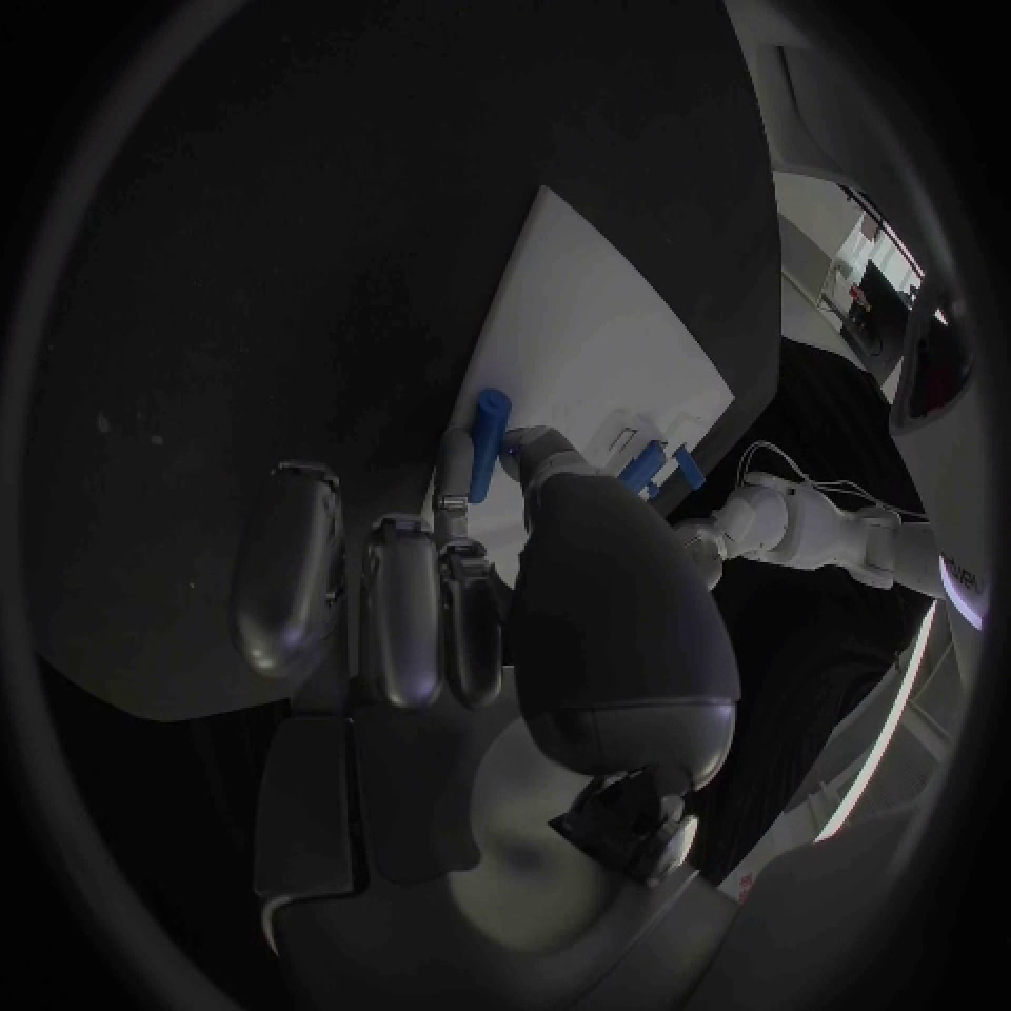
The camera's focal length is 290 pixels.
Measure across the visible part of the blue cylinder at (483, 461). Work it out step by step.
Real size ≈ 5.0 cm
Edges: (476, 503), (497, 391)
Size in the image = √((497 - 476)² + (503 - 391)²) = 114 px
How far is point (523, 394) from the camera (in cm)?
12.6
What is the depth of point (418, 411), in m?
0.110
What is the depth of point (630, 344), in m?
0.134
